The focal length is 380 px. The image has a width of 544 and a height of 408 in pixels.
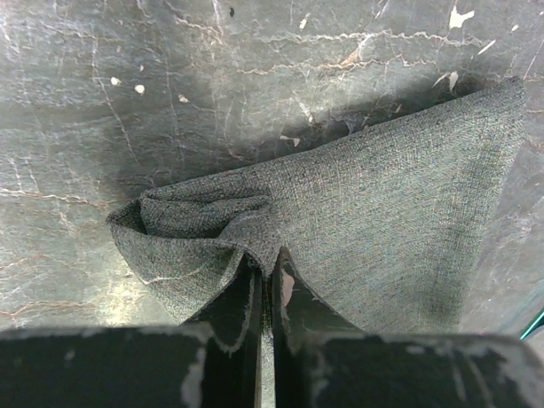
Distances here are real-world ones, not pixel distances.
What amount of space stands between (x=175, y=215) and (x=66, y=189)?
0.037 m

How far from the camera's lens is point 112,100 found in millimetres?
117

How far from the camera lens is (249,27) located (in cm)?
11.8

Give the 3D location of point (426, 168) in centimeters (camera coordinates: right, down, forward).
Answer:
(6.8, -1.5, 16.8)

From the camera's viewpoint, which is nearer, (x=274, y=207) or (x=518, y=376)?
(x=518, y=376)

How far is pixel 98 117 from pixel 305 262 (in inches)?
4.46

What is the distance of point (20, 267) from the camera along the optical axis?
141 millimetres

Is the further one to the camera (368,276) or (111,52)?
(368,276)

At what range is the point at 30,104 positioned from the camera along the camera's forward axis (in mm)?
110

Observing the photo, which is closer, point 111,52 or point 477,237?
point 111,52

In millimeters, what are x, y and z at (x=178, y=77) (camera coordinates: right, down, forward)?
(-29, -39, 120)

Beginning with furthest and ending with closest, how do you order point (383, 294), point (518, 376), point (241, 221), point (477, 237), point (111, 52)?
point (383, 294) → point (477, 237) → point (241, 221) → point (111, 52) → point (518, 376)

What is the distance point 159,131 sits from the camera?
0.128 metres

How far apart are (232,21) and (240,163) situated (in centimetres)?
5.1

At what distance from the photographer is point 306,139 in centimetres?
15.2

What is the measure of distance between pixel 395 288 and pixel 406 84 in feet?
0.441

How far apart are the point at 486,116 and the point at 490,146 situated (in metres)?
0.017

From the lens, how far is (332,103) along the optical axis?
14.6 cm

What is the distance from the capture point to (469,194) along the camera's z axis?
7.39 inches

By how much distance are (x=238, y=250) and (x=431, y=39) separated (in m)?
0.107

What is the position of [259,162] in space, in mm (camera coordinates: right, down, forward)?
(-5, -16, 151)

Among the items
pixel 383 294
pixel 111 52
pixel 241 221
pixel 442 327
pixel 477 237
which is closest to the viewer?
pixel 111 52

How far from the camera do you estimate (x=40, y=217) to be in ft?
0.432
